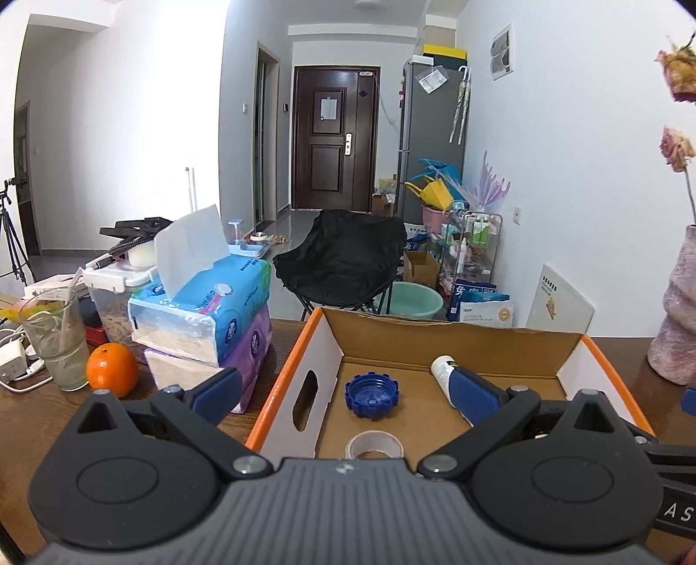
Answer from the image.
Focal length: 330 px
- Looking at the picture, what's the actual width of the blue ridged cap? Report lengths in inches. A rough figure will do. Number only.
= 2
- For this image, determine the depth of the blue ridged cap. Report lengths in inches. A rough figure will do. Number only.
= 12
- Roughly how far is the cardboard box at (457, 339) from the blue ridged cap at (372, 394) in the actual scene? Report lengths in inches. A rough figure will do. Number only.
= 5
